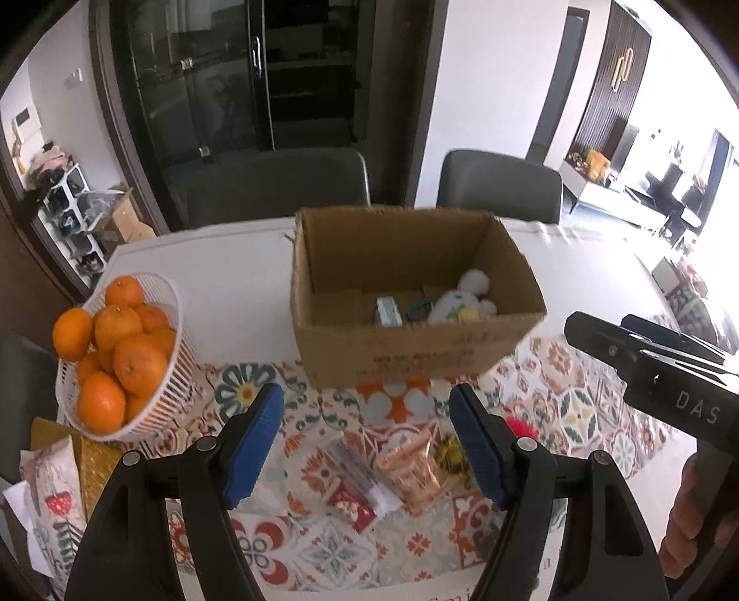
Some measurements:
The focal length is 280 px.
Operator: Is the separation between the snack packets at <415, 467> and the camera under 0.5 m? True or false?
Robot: true
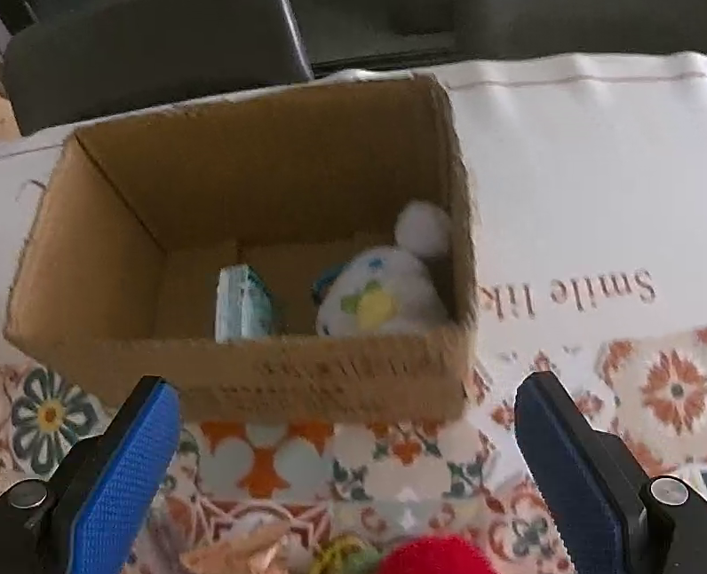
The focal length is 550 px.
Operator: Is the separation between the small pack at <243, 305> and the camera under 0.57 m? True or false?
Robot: true
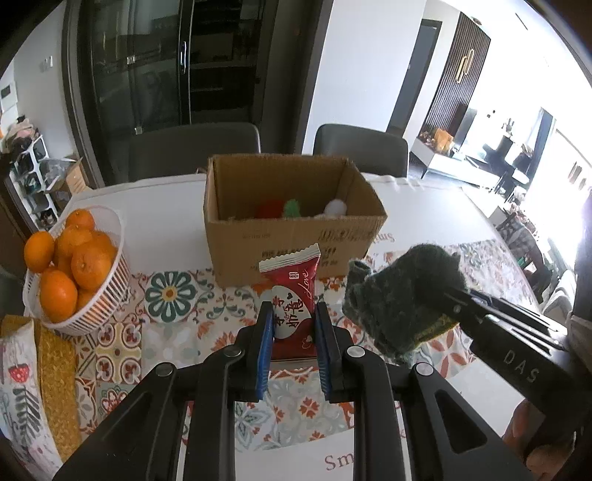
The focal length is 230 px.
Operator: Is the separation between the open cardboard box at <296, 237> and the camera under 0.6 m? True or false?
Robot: true
